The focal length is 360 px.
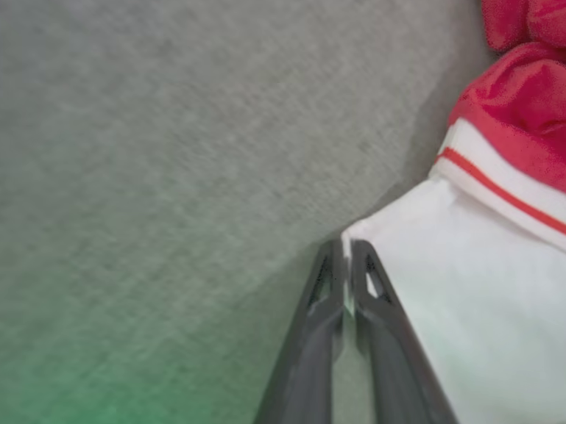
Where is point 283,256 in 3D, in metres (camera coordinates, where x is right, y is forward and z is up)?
(0.000, 0.093, -0.011)

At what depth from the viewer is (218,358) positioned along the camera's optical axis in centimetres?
9.0

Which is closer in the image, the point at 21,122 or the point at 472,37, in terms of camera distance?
the point at 21,122

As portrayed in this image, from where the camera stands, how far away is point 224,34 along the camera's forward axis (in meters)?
0.092

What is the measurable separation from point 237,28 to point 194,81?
0.059ft

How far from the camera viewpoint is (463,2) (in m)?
0.111

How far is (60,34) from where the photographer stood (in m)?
0.083

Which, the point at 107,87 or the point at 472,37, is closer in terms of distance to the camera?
the point at 107,87

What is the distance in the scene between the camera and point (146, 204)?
0.086m

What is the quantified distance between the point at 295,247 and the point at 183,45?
0.056 metres

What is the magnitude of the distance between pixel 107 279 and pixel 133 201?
0.056 ft

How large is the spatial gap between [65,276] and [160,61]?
51mm

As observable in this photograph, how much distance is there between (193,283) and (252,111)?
43mm

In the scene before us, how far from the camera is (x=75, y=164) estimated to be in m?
0.083

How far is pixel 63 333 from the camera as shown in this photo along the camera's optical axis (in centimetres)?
8.3

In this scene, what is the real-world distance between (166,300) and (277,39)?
0.069 m

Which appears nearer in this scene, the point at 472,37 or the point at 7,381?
the point at 7,381

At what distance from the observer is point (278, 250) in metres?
0.093

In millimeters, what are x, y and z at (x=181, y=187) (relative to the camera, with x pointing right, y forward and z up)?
(-23, 88, 6)

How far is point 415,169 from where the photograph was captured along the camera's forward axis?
104mm

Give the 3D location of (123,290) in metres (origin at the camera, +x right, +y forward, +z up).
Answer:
(-0.033, 0.085, -0.017)
